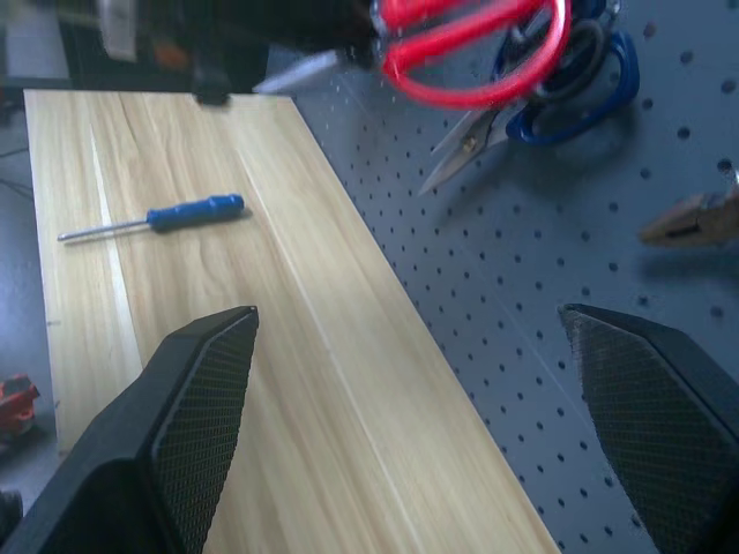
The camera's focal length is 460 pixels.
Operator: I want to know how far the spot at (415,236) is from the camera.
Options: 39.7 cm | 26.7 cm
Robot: 39.7 cm
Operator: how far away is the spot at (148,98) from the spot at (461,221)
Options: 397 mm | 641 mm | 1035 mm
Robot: 397 mm
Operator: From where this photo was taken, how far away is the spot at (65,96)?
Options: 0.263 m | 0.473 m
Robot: 0.473 m
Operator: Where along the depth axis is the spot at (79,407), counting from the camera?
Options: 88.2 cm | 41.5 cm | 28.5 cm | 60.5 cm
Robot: 28.5 cm
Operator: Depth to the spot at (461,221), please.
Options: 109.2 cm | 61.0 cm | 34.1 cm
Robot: 34.1 cm
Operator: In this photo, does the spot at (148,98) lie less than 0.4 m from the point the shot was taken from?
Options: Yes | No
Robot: No
